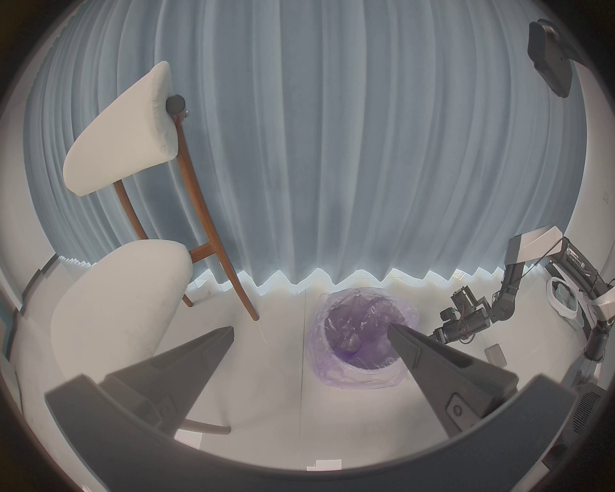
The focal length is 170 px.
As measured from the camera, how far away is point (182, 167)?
25.5 cm

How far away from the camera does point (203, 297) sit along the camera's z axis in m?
0.706

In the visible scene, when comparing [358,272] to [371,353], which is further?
[358,272]

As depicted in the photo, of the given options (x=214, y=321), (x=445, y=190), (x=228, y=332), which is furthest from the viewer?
(x=214, y=321)

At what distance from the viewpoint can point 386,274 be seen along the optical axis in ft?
2.347

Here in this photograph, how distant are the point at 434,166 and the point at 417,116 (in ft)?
0.677

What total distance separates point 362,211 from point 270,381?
2.152ft

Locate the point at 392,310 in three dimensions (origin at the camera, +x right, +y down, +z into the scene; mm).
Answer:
(226, 171, 397)

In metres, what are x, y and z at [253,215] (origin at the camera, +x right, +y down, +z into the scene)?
(-0.189, -0.110, 0.561)

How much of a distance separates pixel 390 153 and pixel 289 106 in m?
0.348

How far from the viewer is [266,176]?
51.9cm

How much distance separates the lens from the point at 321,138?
1.494 ft

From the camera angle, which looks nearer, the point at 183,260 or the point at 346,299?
the point at 183,260

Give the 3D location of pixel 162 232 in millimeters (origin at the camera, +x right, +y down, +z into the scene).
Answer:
(-585, -58, 534)

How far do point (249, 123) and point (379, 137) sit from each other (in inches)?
15.66

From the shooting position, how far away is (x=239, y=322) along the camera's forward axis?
24.31 inches

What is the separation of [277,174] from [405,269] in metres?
0.737

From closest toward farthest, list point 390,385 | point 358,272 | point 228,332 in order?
1. point 228,332
2. point 390,385
3. point 358,272

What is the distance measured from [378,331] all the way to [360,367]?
168 mm

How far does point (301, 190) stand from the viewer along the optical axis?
503 millimetres

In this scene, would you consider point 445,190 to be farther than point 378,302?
Yes

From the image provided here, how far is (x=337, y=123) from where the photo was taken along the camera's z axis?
15.78 inches

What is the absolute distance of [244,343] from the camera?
0.546 meters
